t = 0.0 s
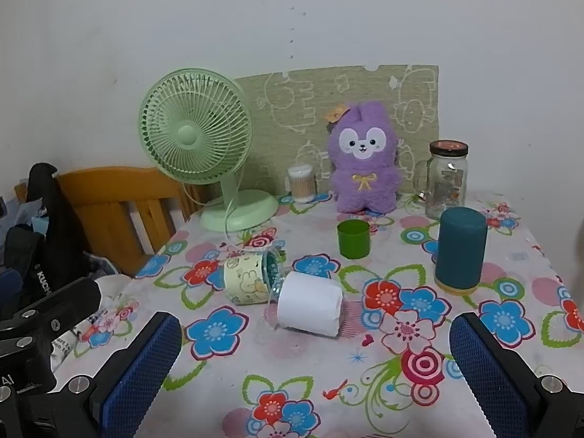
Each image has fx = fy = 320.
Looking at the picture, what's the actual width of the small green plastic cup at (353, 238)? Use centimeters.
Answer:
5.0
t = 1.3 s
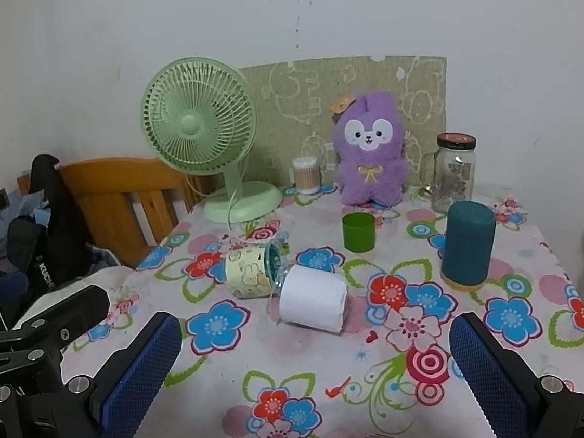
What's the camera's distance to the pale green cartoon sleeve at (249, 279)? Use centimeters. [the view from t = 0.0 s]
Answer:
39.4
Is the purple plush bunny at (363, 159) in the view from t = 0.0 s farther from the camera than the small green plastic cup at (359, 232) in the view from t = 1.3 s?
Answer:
Yes
